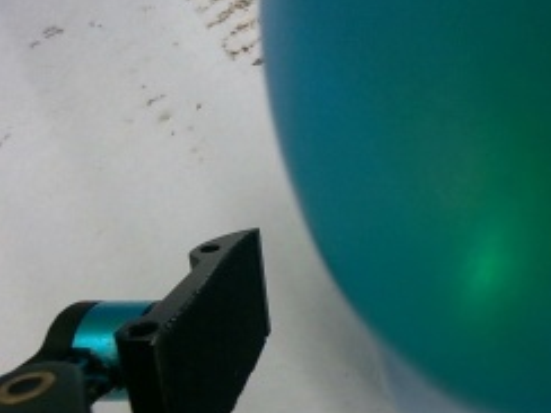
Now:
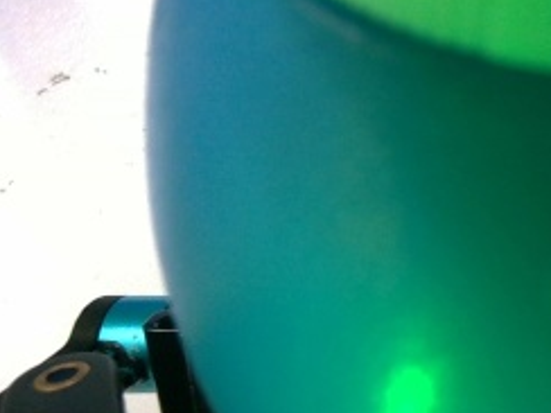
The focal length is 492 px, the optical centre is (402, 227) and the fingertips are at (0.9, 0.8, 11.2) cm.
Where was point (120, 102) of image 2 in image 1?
[117, 58]
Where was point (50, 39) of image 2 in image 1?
out of view
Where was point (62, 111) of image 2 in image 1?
[56, 65]
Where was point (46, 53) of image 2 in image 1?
[37, 4]
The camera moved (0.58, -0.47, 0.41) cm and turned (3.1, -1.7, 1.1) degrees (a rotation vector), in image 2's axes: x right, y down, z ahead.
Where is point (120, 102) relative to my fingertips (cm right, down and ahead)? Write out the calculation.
Same point in image 1: (117, 58)
Lens distortion: small
Without the rotation = (117, 58) rotated by (-3.1, 1.7, -1.1) degrees = (138, 95)
Shift in x = 138 - 120 = 18 px
Pixels from centre = 138 - 402 = -264 px
Depth = (focal length * move right - pixels from centre * move ahead) / shift = (492 * 0.58 - (-264) * 0.41) / 18 = (285.36 - (-108.24)) / 18 = 393.6 / 18 = 21.9 cm
Right of the camera = (x - centre x) * depth / focal length = (120 - 402) * 21.9 / 492 = -12.6 cm
Down from the camera = (y - centre y) * depth / focal length = (102 - 227) * 21.9 / 492 = -5.6 cm
Offset = (right, down, depth) - fingertips = (-12.6, -5.6, 21.9) - (0.9, 0.8, 11.2) = (-13.5, -6.4, 10.7) cm
Between the fingers? no
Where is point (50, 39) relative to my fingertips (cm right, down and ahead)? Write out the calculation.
Same point in image 1: out of view, so can't triangulate
Depth by eye ≈ 24.3 cm
Right of the camera ≈ -17.6 cm
Down from the camera ≈ -9.4 cm
Offset = (right, down, depth) - fingertips = (-17.6, -9.4, 24.3) - (0.9, 0.8, 11.2) = (-18.5, -10.2, 13.1) cm
Between the fingers? no
